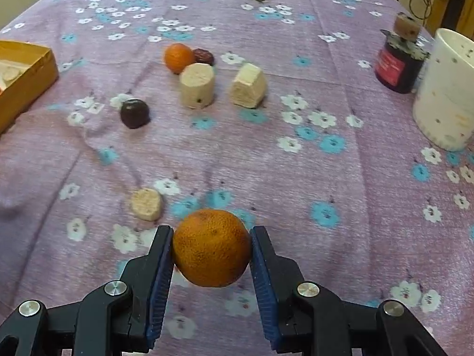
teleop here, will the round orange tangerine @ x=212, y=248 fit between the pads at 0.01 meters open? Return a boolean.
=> false
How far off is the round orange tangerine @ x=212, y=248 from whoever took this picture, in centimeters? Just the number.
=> 10.2
